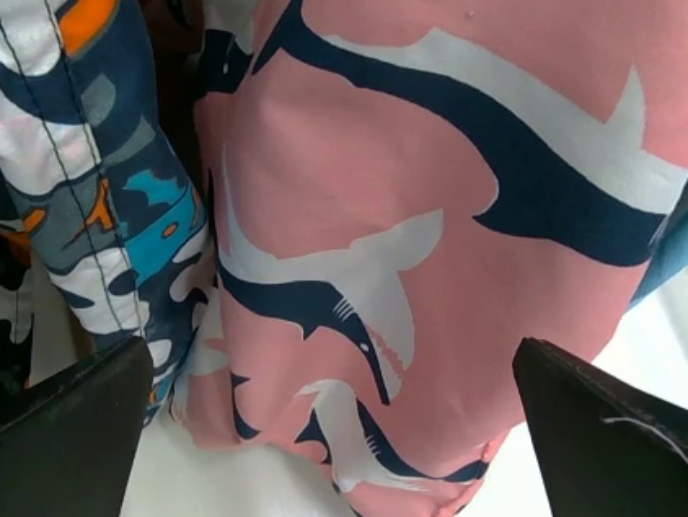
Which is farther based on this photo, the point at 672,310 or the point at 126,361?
the point at 672,310

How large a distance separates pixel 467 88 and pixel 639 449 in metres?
0.083

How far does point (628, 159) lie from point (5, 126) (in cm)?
12.4

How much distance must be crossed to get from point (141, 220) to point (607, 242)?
0.390 feet

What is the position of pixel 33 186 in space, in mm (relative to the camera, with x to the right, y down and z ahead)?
(-68, -16, 139)

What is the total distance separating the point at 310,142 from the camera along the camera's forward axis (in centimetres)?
16.5

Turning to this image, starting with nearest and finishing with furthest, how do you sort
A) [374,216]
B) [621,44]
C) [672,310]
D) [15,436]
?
[15,436] < [621,44] < [374,216] < [672,310]

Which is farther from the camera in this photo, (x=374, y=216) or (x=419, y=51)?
(x=374, y=216)

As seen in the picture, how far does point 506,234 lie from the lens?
15.9 cm

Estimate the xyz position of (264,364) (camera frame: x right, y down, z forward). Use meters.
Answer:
(-0.031, 0.042, 0.249)

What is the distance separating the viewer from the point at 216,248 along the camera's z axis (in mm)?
224

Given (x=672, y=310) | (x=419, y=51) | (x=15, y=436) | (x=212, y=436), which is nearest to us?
(x=15, y=436)

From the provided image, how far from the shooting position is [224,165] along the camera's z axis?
19.1 centimetres

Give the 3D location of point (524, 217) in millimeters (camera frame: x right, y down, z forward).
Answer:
(43, -10, 153)

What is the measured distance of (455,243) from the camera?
0.175 metres

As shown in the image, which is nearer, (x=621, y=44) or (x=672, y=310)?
(x=621, y=44)

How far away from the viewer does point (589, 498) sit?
0.108 metres

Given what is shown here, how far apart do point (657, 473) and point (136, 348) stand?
104 millimetres

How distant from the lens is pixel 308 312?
8.85 inches

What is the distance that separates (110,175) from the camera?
0.152m

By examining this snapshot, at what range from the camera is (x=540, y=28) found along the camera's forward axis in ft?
0.403

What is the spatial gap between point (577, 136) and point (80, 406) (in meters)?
0.109

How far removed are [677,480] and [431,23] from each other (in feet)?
0.318
